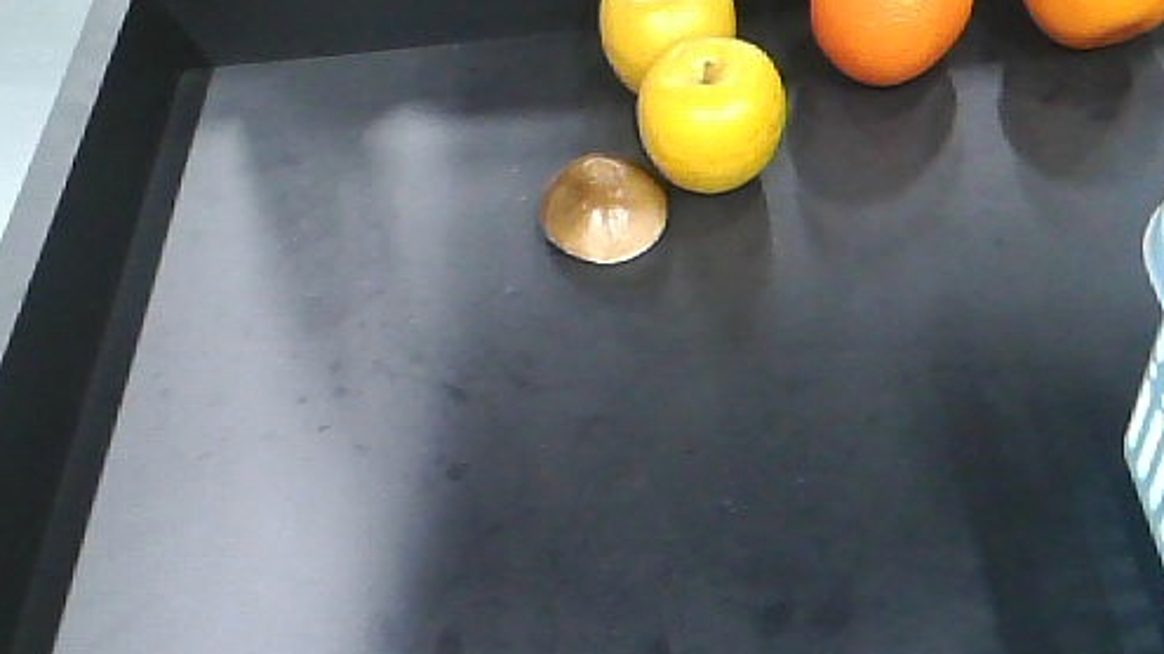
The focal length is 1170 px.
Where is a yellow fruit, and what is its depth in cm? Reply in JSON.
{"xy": [711, 107], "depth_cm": 60.6}
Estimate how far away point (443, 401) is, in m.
0.583
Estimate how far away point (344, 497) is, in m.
0.553
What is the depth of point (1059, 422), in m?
0.547
